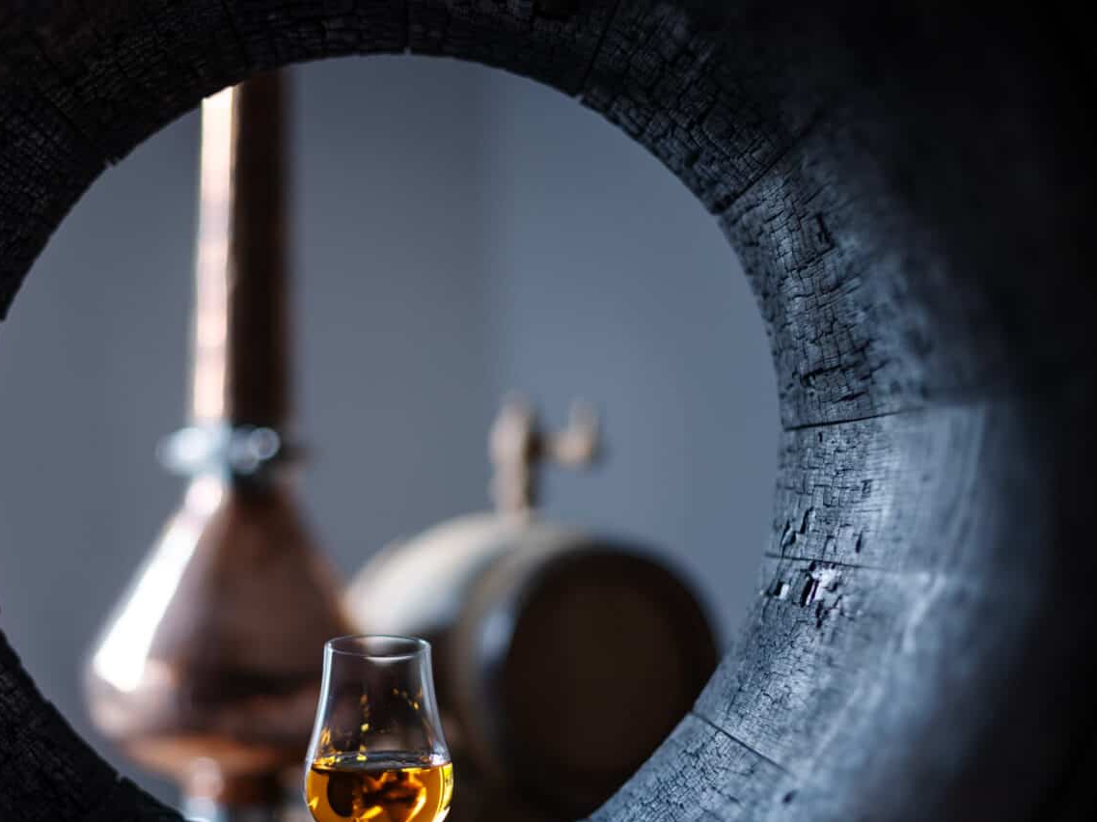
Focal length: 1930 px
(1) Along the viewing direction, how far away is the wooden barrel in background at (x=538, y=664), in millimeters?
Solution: 1239 millimeters.
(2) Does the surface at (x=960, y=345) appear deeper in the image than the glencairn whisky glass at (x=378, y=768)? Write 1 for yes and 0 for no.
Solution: 0
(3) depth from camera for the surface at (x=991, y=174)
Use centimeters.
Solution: 67.9 centimeters.
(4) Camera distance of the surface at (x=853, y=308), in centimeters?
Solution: 73.2 centimeters.
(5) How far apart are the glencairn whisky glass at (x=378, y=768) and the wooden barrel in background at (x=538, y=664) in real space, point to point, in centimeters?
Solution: 44.5 centimeters.
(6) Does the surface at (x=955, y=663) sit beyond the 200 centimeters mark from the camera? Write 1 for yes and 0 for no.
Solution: 0
